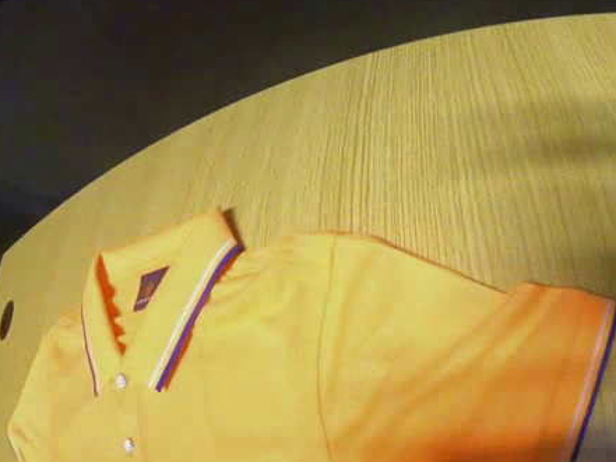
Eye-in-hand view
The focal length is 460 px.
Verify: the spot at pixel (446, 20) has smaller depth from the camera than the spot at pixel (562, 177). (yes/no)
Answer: No
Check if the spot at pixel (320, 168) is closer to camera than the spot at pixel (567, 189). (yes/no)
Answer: No
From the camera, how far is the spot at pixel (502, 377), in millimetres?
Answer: 155 mm
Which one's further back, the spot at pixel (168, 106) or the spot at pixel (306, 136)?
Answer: The spot at pixel (168, 106)
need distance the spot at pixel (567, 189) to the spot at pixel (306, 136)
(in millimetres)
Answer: 171 mm
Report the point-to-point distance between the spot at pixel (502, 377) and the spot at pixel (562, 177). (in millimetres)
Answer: 112 mm
